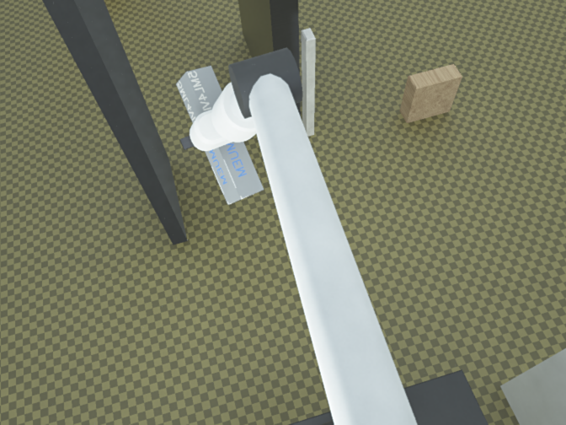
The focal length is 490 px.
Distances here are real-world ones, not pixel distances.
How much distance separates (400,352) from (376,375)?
138.8 cm

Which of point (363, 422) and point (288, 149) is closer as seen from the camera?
point (363, 422)

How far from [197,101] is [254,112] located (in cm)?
26.1

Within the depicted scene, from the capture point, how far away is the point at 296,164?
0.38 metres

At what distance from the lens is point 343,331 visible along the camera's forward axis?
0.28m

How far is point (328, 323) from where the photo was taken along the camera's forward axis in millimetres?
290

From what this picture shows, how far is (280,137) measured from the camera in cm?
40.4

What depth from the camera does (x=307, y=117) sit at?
6.266 feet

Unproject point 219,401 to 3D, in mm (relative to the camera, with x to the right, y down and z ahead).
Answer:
(-197, 584, 1515)

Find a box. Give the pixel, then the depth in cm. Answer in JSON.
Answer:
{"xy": [228, 156], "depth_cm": 69.0}

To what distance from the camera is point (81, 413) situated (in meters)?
1.51

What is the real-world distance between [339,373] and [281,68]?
0.30 m

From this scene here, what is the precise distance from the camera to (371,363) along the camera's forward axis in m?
0.27

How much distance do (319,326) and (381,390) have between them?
53 millimetres

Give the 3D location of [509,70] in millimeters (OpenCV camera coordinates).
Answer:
(971, -608, 2142)

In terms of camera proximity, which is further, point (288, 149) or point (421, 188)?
point (421, 188)

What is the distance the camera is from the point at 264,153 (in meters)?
0.41

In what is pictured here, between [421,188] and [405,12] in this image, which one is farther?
[405,12]
